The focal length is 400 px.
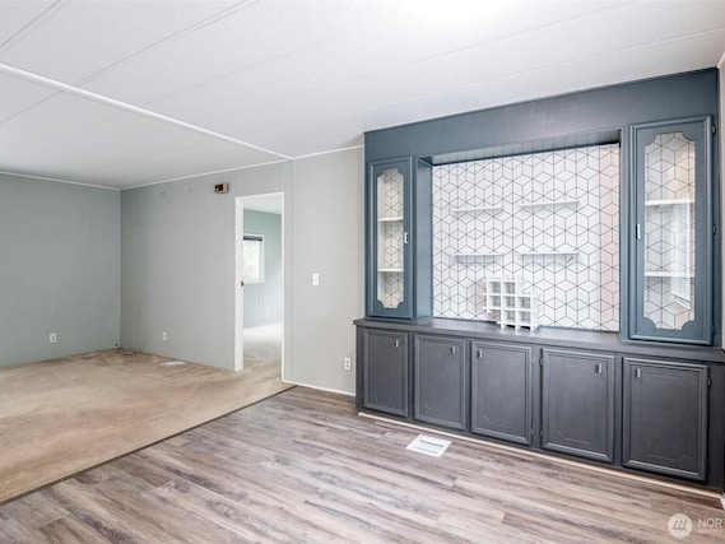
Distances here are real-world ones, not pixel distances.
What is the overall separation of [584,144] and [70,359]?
22.0 ft

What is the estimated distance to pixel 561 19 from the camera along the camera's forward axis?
1.86 metres

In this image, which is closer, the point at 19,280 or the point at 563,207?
the point at 563,207

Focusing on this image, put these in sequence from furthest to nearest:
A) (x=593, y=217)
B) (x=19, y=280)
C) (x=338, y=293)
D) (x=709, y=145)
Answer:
1. (x=19, y=280)
2. (x=338, y=293)
3. (x=593, y=217)
4. (x=709, y=145)

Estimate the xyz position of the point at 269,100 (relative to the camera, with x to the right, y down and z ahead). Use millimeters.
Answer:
(-657, -1223, 2863)

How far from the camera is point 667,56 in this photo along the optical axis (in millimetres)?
2160

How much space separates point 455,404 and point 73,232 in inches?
232

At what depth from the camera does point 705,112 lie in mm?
2276

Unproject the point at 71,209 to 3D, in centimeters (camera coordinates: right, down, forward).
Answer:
(-416, -90, 589)

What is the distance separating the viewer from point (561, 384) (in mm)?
2606

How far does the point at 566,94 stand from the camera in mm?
2674

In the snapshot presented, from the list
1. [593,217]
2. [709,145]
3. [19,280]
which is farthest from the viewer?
[19,280]

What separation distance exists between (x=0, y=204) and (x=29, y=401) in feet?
9.17

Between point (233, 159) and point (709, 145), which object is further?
point (233, 159)

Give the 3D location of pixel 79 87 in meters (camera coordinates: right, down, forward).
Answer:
(-1.84, -1.20, 2.67)

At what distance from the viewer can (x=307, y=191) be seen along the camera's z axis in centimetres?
434

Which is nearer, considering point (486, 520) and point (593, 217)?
point (486, 520)

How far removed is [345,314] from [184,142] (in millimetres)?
2287

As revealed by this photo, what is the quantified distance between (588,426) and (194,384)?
3892 mm

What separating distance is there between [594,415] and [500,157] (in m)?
2.03

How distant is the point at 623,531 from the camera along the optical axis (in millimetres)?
1932

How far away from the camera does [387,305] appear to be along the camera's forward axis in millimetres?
3488

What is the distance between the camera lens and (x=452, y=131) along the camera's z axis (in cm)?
312
